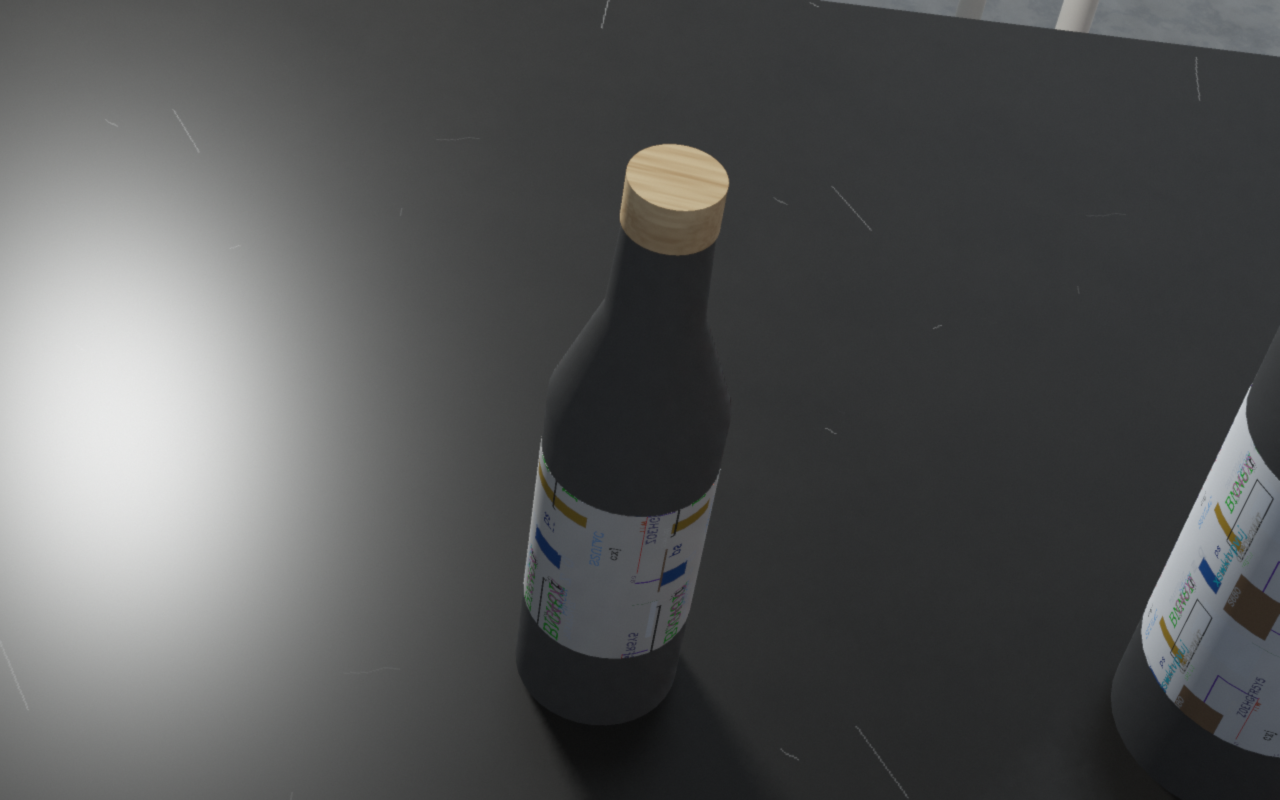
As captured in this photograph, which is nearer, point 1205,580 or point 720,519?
point 1205,580

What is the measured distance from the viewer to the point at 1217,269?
953 mm

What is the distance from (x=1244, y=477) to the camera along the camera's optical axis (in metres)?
0.654

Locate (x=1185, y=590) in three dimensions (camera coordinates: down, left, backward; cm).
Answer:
(6.6, -18.8, -69.8)

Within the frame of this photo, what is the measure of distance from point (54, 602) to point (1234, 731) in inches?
16.70

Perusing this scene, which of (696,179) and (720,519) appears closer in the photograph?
(696,179)

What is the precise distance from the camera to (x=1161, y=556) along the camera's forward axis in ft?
2.692

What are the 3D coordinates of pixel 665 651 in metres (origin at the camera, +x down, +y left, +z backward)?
(0.089, -0.009, -0.714)

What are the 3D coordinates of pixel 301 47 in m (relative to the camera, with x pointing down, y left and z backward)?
(-0.172, 0.166, -0.989)

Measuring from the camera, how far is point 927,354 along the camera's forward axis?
88.8cm

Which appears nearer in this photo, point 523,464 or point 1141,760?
point 1141,760

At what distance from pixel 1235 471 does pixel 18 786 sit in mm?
419

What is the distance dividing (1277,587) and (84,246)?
51.2 cm

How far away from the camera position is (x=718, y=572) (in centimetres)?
78.7

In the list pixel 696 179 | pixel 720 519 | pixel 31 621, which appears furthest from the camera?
pixel 720 519

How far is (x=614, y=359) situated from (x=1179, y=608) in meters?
0.229

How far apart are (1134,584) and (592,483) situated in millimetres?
274

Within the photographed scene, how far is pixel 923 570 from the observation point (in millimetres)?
800

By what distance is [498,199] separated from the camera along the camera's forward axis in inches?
36.50

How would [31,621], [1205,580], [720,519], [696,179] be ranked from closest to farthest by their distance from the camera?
[696,179]
[1205,580]
[31,621]
[720,519]

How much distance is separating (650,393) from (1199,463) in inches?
13.26

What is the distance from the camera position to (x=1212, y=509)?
26.67 inches

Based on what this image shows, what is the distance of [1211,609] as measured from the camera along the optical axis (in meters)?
0.685
